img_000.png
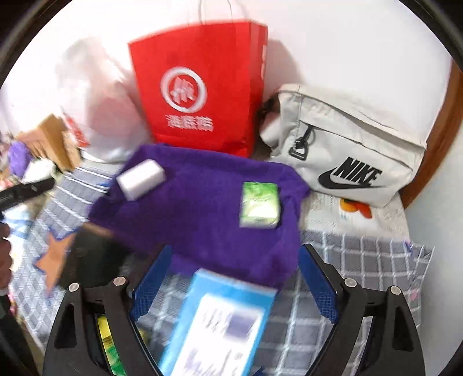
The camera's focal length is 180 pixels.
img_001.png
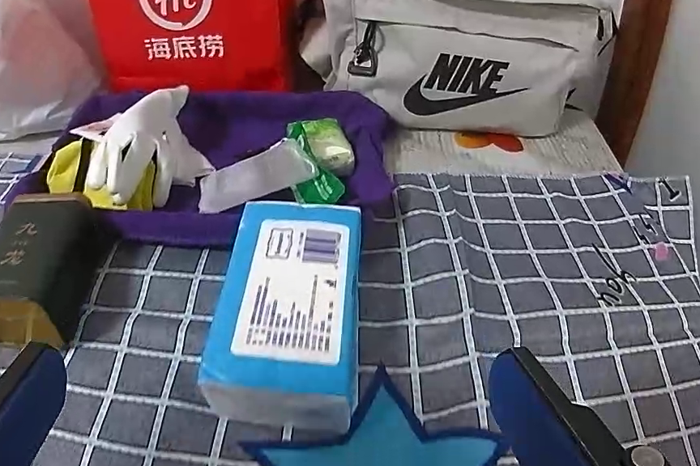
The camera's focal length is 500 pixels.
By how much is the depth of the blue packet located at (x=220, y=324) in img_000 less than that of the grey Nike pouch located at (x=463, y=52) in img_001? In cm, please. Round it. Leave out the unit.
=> 35
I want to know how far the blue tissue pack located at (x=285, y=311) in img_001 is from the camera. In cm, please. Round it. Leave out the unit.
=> 30
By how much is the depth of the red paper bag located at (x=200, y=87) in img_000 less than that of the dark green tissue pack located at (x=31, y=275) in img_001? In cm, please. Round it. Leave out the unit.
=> 9
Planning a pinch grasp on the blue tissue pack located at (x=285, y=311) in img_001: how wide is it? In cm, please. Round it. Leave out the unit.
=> 9
